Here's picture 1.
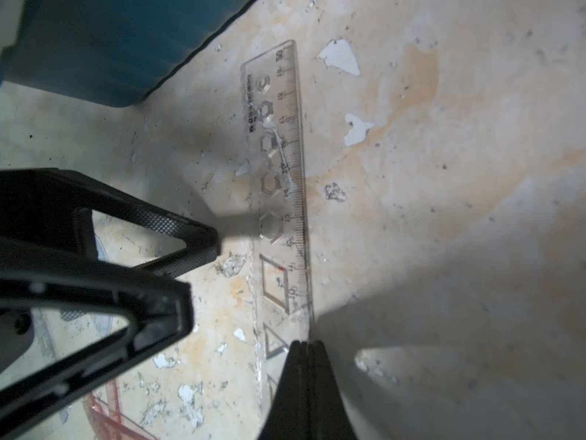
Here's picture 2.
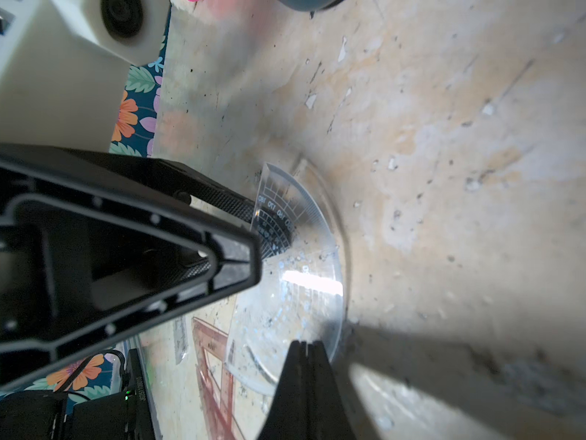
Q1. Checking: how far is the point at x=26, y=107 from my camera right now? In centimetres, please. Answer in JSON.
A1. {"estimate_cm": 9.0}

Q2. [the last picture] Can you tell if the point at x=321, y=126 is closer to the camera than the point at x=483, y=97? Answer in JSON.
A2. {"estimate": false}

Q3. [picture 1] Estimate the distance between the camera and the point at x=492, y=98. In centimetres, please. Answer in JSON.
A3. {"estimate_cm": 6.9}

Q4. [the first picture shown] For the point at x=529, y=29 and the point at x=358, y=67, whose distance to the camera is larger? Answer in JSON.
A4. {"estimate": "point at x=358, y=67"}

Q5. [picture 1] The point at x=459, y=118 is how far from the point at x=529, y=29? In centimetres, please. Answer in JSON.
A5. {"estimate_cm": 2.6}

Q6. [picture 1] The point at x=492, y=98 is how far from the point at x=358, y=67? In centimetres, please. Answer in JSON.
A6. {"estimate_cm": 4.5}

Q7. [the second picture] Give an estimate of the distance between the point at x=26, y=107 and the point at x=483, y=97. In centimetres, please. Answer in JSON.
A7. {"estimate_cm": 14.4}

